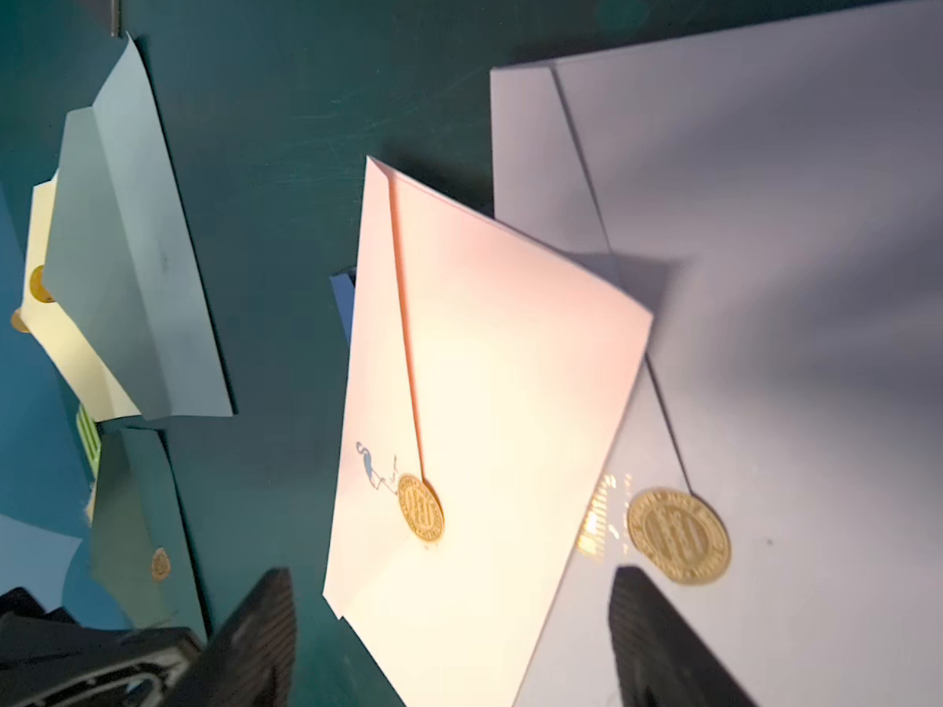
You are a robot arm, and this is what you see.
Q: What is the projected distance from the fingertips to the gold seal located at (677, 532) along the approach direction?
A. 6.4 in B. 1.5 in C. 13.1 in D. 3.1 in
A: B.
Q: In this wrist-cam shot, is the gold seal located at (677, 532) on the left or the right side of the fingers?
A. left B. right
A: B.
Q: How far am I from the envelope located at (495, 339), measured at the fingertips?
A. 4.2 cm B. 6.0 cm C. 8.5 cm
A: C.
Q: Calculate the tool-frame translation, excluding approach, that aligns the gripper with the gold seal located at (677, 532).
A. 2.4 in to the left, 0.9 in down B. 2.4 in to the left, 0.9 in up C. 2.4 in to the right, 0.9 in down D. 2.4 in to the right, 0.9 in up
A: C.
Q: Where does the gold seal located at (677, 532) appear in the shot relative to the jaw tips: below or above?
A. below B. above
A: B.
